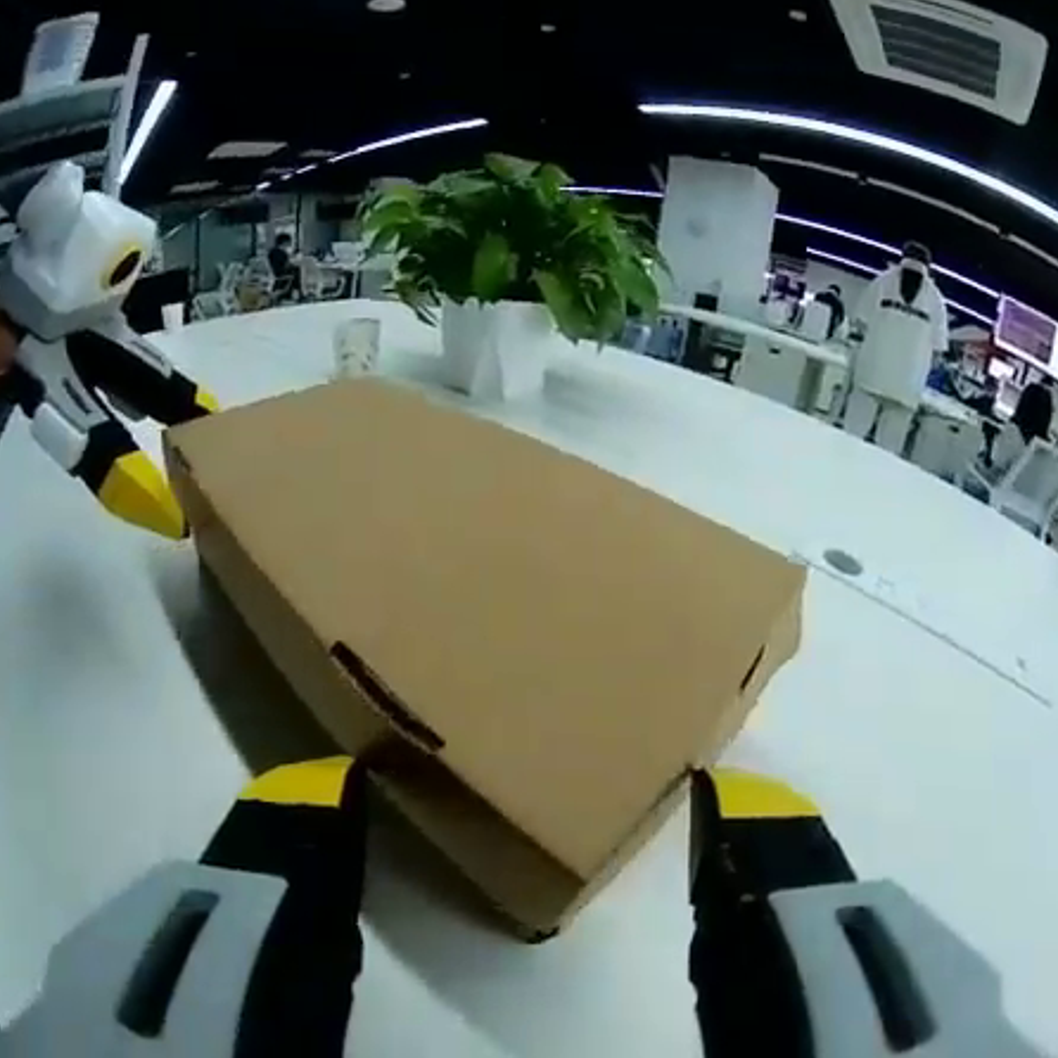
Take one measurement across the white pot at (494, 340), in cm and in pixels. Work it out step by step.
Real size ≈ 13.3 cm
Edge pixels: (444, 349), (549, 349)
Size in pixels = 549 − 444 = 105 px
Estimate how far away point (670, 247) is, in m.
4.720
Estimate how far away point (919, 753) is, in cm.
19.7
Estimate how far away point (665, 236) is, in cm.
469.7
